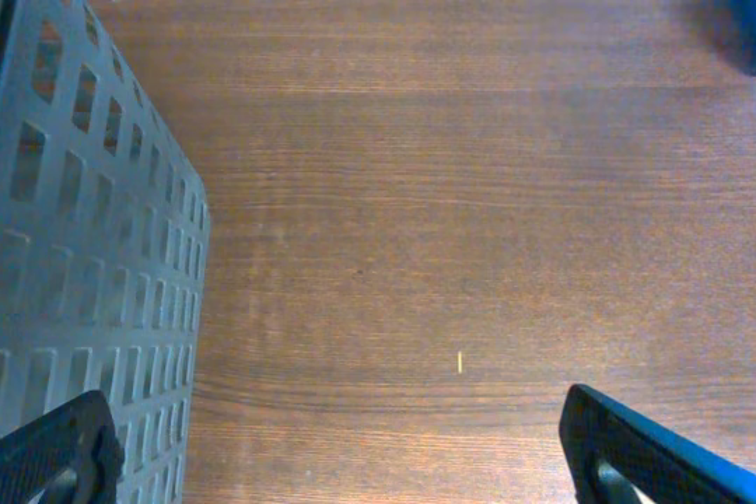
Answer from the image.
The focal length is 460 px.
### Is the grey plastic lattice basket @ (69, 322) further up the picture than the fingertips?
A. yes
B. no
A

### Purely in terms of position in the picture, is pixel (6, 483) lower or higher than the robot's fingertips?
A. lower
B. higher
A

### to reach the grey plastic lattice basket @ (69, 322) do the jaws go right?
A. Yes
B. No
B

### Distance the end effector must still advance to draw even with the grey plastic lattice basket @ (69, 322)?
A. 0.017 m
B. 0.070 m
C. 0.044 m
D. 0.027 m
B

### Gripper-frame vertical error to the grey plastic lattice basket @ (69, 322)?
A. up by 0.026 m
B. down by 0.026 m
B

